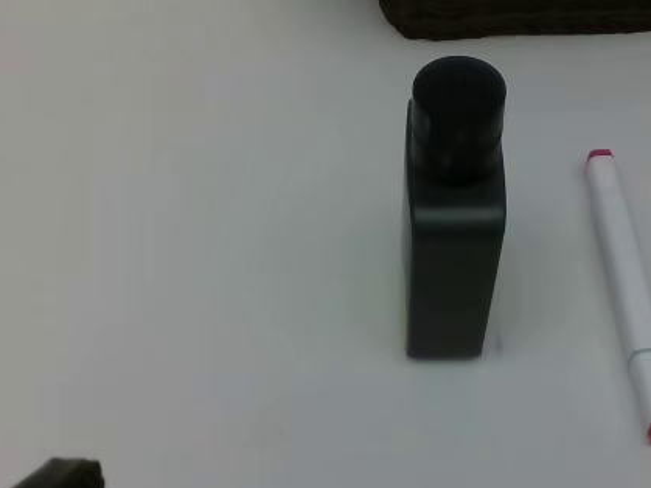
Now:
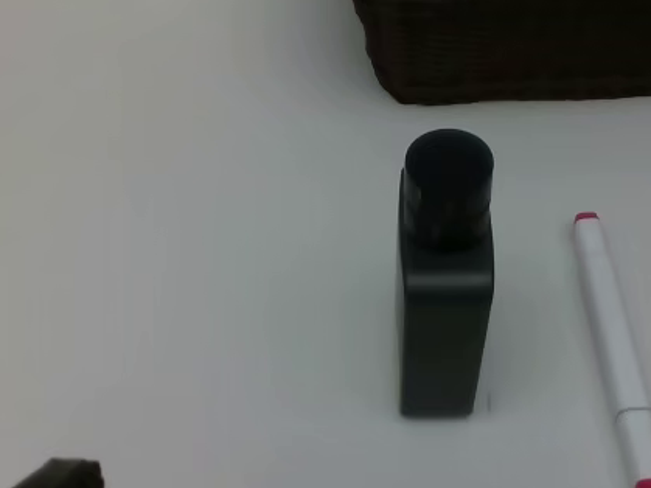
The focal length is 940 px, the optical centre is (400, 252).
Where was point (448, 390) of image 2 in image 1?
[456, 332]
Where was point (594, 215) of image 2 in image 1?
[608, 152]
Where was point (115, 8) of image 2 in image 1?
out of view
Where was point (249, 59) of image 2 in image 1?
out of view
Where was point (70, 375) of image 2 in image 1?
[68, 316]
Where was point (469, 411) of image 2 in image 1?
[479, 352]
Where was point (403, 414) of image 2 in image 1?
[409, 357]
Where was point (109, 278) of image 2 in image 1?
[106, 218]
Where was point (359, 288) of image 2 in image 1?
[364, 228]
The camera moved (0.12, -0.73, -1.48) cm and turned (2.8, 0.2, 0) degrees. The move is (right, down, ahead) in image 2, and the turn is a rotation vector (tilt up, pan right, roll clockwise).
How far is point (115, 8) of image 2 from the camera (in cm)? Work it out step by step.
Match in image 1: out of view, so can't triangulate
Depth ~ 60.0 cm
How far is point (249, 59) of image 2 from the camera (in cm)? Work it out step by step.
Match in image 1: out of view, so can't triangulate
Depth ~ 57.4 cm
